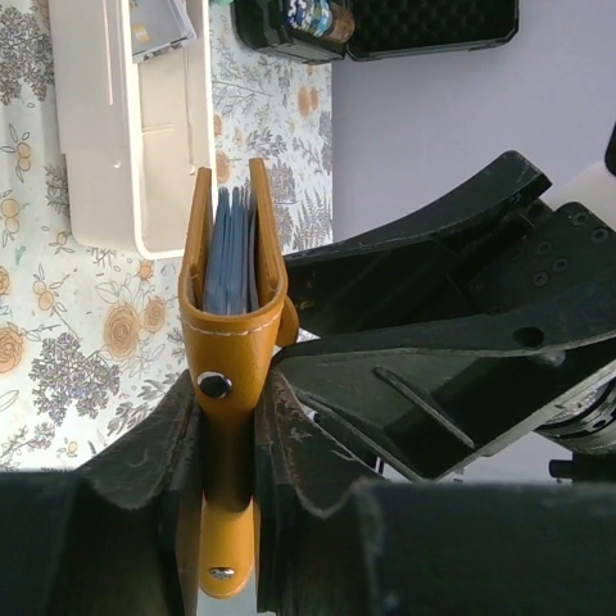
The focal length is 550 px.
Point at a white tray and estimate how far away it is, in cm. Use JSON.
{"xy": [103, 99], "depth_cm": 32.2}
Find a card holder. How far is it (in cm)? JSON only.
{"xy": [231, 340], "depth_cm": 10.0}
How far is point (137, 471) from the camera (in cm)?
7.8
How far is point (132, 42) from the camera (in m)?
0.375
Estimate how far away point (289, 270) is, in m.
0.194
